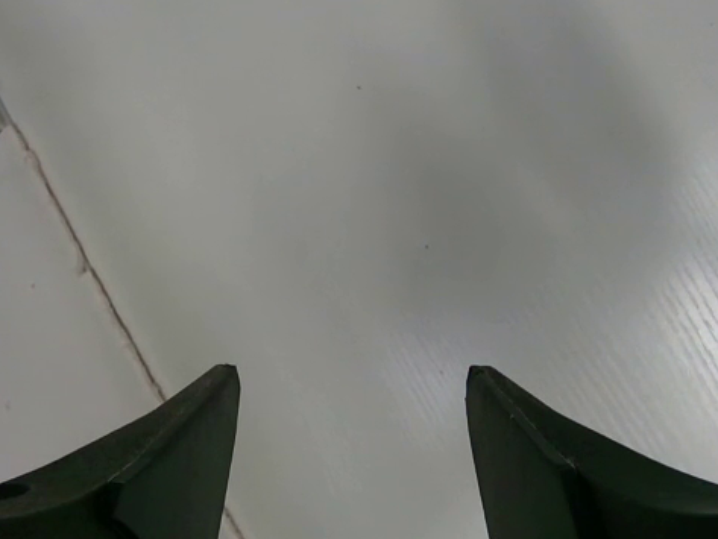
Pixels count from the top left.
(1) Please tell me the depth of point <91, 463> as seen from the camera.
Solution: 8.5 cm
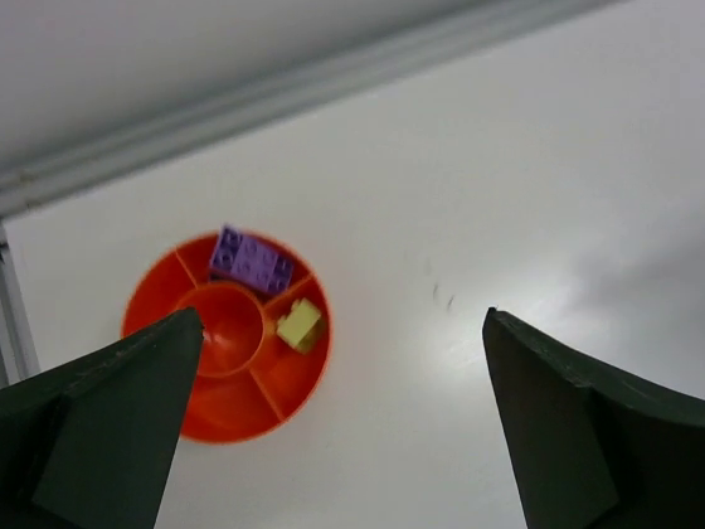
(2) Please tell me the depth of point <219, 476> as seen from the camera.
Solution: 41.2 cm
